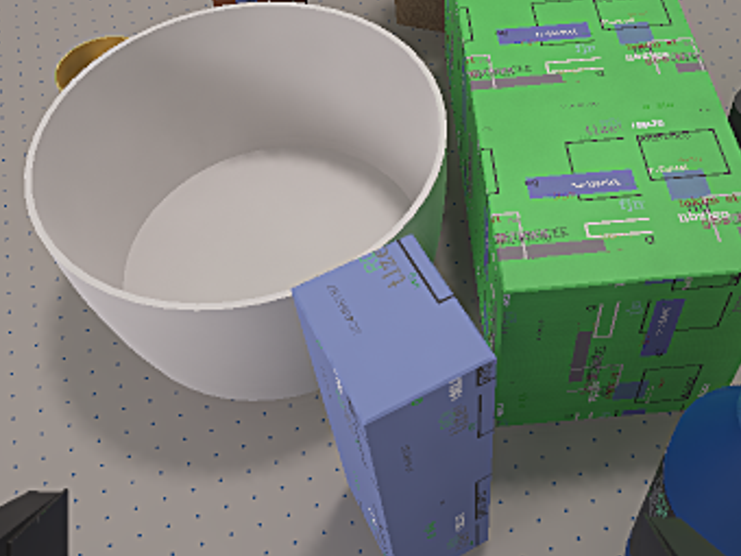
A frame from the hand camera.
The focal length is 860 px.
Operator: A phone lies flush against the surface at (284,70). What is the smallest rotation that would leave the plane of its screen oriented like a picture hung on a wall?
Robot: 5°
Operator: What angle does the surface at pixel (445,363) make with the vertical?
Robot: 90°
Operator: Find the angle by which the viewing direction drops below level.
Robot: 55°
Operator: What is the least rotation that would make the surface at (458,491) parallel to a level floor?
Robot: 90°
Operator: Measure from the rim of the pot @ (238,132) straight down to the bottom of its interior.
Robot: 9.1 centimetres
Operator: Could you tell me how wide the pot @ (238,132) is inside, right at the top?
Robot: 17.4 centimetres
